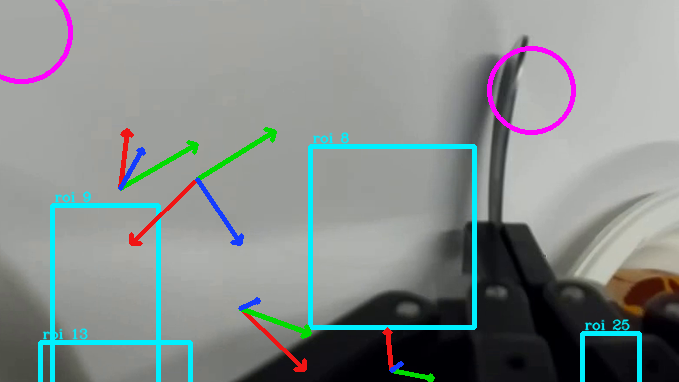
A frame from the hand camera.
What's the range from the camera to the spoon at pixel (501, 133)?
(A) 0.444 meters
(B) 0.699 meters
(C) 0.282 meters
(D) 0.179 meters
(D)
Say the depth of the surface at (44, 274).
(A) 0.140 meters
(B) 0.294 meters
(A)
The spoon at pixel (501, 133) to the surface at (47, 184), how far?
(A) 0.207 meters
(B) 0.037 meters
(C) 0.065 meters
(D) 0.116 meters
(D)
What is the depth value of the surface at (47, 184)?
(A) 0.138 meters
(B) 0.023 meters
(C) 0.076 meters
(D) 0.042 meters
(A)
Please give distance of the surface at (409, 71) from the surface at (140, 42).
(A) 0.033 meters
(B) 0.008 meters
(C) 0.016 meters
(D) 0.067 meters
(D)
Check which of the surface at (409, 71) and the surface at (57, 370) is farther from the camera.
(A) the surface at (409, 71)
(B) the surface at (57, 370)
(A)
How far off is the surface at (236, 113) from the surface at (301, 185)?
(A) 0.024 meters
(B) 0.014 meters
(A)
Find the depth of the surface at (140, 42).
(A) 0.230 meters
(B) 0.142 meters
(B)
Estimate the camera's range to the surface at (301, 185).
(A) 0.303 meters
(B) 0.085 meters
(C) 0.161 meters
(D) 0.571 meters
(C)
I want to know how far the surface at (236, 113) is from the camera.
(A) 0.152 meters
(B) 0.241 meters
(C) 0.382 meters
(A)
